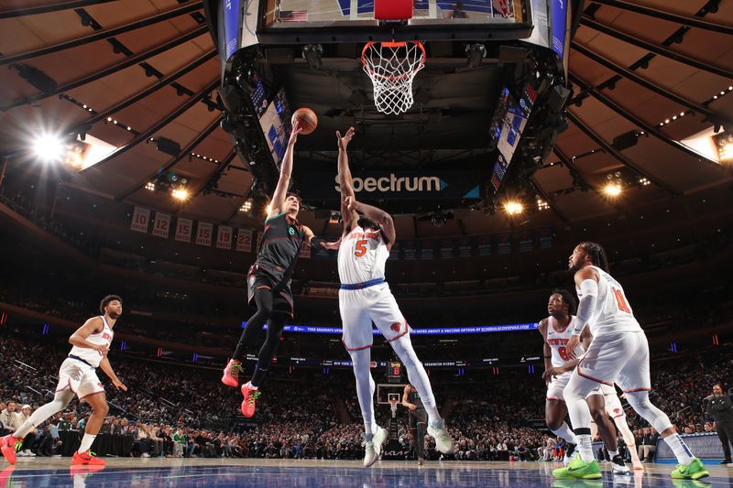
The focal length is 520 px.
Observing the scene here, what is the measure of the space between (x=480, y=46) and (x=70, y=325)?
27961 mm

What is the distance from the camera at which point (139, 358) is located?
31438 millimetres

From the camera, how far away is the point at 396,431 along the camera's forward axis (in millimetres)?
20359

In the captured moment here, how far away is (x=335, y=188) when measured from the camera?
11.2 meters

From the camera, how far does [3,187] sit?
25188 mm

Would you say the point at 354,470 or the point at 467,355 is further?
the point at 467,355

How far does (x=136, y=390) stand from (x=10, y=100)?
1670 centimetres

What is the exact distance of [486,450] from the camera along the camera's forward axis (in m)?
24.5

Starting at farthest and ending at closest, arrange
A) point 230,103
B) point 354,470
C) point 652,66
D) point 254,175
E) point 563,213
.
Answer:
1. point 563,213
2. point 652,66
3. point 254,175
4. point 230,103
5. point 354,470

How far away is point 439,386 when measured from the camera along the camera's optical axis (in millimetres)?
36625

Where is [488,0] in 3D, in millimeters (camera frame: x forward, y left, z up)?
(7301, -1733, 3453)

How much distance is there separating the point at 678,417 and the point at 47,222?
104 feet

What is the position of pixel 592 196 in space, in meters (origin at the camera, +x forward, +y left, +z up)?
(25.17, -11.03, 2.33)

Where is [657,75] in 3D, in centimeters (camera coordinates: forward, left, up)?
(1389, -784, 454)

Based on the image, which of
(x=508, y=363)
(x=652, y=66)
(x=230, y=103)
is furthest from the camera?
(x=508, y=363)

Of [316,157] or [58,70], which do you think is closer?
[316,157]

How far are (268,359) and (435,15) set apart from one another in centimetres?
517

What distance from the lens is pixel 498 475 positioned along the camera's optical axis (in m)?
5.92

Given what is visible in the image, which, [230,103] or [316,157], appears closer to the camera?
[230,103]

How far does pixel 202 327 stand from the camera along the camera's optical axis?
35438 millimetres

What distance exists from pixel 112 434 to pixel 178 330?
1993cm

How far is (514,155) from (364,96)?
11.0ft

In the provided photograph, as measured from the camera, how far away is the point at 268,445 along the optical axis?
984 inches
